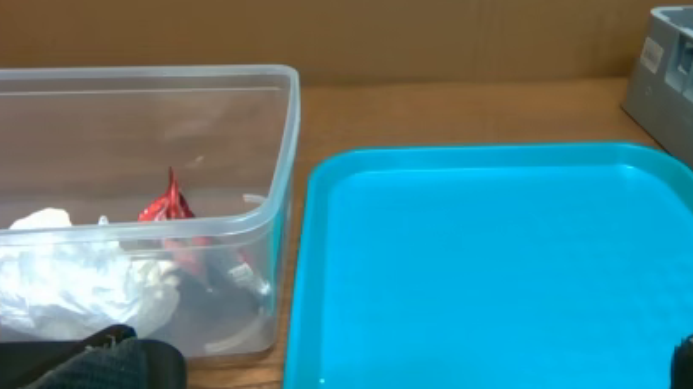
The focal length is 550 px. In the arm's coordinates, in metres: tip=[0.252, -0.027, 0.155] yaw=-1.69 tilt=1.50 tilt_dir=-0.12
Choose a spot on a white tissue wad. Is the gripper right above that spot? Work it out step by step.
White tissue wad: pixel (63, 287)
Where the gripper would land: below the picture
Error right in the picture ≈ -0.150 m
Error up in the picture ≈ 0.117 m
Picture right, in the arm's axes = (cos(yaw), sin(yaw)) = (cos(-1.69), sin(-1.69)) = (-0.119, -0.993)
Picture up, in the arm's axes = (-sin(yaw), cos(yaw)) = (0.993, -0.119)
Move = error right × picture right + error up × picture up = -0.150 × (-0.119, -0.993) + 0.117 × (0.993, -0.119) = (0.134, 0.135) m
New position = tip + move = (0.252, -0.027) + (0.134, 0.135) = (0.386, 0.108) m
Length of the move = √(0.134² + 0.135²) = 0.190 m
Lined up (within 0.02 m)? 0.190 ≥ 0.02, so no
